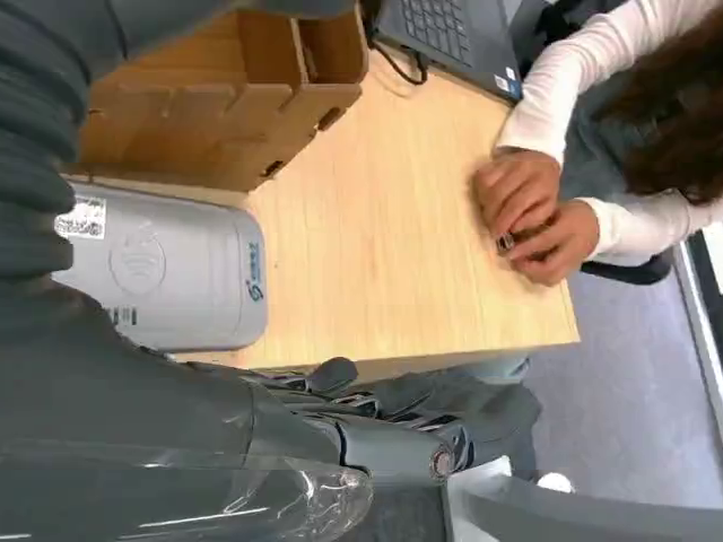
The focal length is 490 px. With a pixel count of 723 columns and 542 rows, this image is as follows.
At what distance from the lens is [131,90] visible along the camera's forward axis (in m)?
0.22

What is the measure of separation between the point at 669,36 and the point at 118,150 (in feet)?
2.51

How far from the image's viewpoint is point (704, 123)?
679 mm

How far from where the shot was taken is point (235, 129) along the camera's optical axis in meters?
0.27

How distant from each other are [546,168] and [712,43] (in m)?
0.38

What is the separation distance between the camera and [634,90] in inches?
29.62

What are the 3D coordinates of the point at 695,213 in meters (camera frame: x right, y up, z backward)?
(0.523, 0.090, -0.721)

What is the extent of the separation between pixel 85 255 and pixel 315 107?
5.41 inches

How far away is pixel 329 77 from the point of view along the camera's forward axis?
0.929ft

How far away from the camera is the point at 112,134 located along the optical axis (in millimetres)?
247

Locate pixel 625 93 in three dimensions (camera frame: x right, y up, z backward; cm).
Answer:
(43.2, 29.2, -76.5)

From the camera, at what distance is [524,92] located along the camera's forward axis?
61.2 cm

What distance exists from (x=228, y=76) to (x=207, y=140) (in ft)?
0.27

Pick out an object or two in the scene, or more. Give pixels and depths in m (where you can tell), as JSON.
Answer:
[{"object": "box", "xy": [205, 103], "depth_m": 0.236}, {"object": "sensor", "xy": [166, 264]}]

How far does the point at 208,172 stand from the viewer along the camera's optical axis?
0.31 m
